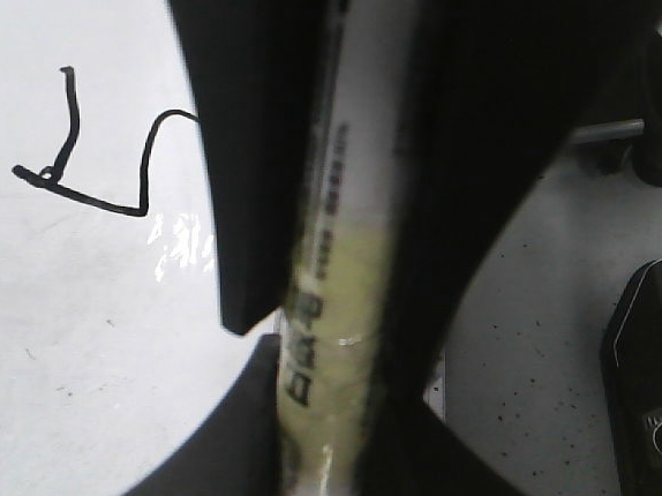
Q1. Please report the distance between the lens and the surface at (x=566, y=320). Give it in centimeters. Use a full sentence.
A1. The z-distance from the camera to the surface at (x=566, y=320) is 104.4 cm.

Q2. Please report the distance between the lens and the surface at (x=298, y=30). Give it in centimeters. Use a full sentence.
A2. The z-distance from the camera to the surface at (x=298, y=30) is 6.3 cm.

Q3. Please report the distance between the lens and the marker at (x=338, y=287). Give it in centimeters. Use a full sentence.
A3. The z-distance from the camera to the marker at (x=338, y=287) is 7.0 cm.

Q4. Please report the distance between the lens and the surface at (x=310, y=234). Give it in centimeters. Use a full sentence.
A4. The z-distance from the camera to the surface at (x=310, y=234) is 6.9 cm.

